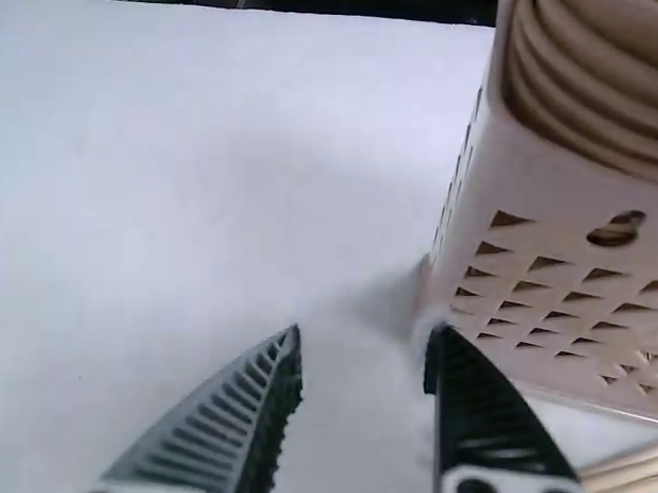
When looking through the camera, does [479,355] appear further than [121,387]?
No

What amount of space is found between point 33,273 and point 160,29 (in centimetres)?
22.6

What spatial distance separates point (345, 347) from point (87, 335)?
0.133 metres

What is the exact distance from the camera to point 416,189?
0.298 meters

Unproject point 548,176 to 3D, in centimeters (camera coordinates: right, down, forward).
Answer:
(4.9, -1.6, 10.8)

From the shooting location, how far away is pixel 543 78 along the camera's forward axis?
106 mm

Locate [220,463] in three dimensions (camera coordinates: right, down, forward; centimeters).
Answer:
(-1.8, 3.7, 8.2)

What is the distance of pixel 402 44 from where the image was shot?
14.74 inches

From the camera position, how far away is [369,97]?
343 mm

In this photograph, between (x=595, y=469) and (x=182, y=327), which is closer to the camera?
(x=595, y=469)

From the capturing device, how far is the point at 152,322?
9.94 inches

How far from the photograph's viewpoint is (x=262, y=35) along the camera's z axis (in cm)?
38.3

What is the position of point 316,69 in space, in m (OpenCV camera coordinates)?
(-0.009, -0.132, 0.360)

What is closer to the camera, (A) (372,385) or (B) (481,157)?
(B) (481,157)

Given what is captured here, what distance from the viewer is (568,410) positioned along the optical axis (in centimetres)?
22.3

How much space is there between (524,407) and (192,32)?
0.385 meters

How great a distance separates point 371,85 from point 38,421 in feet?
0.943

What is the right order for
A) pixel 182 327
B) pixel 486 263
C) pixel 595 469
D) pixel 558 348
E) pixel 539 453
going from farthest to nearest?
1. pixel 182 327
2. pixel 595 469
3. pixel 558 348
4. pixel 486 263
5. pixel 539 453

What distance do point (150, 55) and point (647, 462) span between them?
0.400m

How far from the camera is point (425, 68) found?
35.9 centimetres

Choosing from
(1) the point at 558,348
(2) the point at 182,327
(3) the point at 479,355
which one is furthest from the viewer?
(2) the point at 182,327

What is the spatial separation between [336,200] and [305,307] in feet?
0.242

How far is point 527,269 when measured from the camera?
0.142 metres
